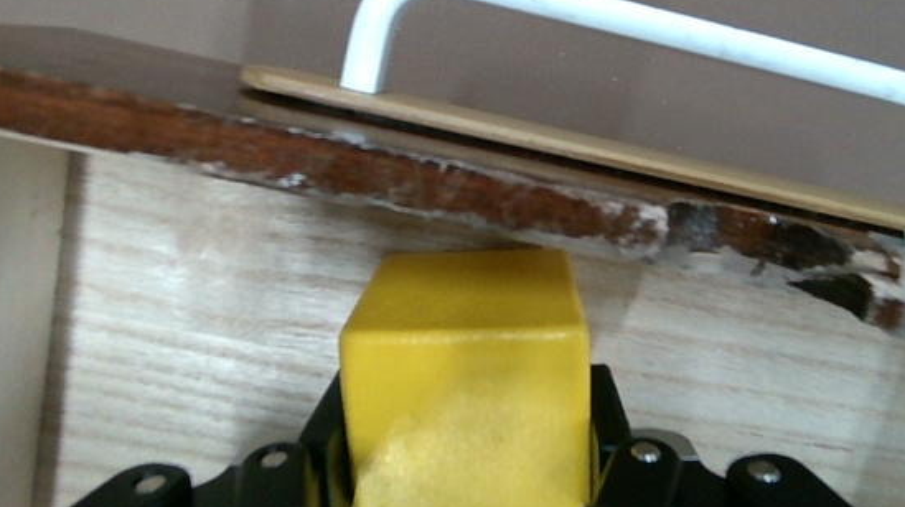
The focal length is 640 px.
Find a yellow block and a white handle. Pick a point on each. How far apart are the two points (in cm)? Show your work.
Yellow block: pixel (467, 415), depth ≈ 12.7 cm
White handle: pixel (696, 35), depth ≈ 13.1 cm
Difference across the image ≈ 9.0 cm
Depth difference = 13.1 - 12.7 = 0.4 cm
Straight-line distance = √(difference across the image² + depth difference²) = √(9.0² + 0.4²) = 9.0 cm
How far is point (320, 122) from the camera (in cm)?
10.5
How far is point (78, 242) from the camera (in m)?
0.161
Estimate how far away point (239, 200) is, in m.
0.163
